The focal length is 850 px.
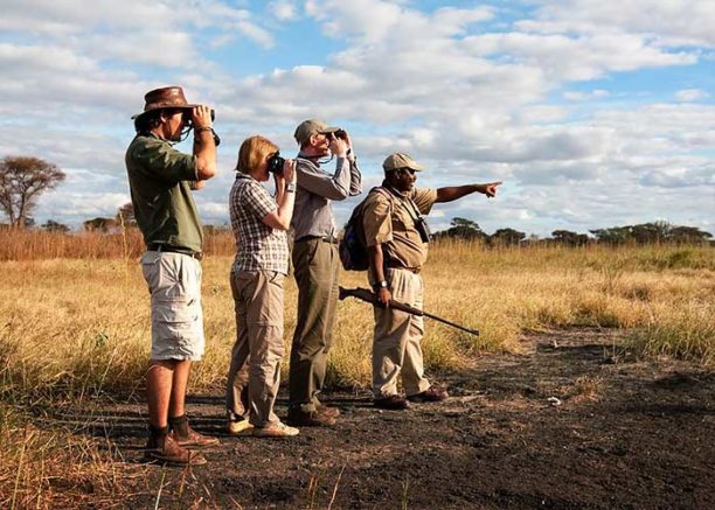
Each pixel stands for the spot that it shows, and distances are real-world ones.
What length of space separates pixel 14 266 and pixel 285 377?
923cm

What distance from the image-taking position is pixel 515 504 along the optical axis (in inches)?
150

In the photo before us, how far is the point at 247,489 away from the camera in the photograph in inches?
156

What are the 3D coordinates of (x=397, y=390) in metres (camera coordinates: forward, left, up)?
(6.34, -0.30, -1.01)

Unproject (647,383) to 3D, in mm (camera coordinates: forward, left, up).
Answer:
(6520, -2221, -983)

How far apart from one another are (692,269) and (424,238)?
1363 cm

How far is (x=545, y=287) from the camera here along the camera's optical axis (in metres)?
12.9

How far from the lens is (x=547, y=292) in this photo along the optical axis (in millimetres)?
12188

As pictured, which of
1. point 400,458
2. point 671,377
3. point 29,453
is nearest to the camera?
point 29,453

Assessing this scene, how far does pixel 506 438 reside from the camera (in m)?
4.98

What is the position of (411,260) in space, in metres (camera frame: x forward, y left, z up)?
(5.98, -0.38, -0.04)

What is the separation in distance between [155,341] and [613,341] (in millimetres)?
5108

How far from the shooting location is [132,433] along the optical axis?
497 centimetres

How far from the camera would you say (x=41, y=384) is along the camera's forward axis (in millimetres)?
5598

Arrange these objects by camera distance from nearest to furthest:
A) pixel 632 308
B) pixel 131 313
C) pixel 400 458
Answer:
pixel 400 458
pixel 131 313
pixel 632 308

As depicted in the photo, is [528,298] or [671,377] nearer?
[671,377]

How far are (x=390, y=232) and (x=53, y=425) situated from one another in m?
2.42

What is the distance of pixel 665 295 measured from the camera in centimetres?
1183

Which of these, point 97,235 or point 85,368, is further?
point 97,235

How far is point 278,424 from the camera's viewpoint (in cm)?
492

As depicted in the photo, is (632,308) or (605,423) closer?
(605,423)

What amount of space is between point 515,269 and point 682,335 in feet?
38.4

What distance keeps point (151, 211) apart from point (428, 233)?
2.33 metres
